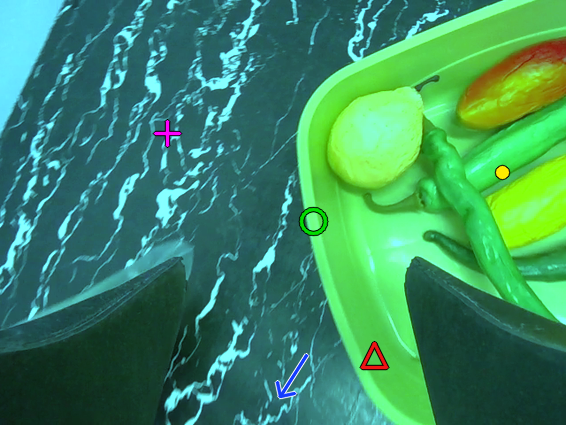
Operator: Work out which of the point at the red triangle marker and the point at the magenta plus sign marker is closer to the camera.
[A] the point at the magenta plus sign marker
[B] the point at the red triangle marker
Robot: [B] the point at the red triangle marker
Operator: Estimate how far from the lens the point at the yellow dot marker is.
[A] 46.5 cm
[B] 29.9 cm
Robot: [B] 29.9 cm
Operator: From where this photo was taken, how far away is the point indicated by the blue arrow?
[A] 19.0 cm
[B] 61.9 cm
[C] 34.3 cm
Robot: [C] 34.3 cm
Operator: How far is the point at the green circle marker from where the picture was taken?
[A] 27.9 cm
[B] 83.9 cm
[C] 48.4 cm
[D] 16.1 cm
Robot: [A] 27.9 cm
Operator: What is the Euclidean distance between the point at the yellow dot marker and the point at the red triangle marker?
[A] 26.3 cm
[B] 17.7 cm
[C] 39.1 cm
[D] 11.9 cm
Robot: [B] 17.7 cm
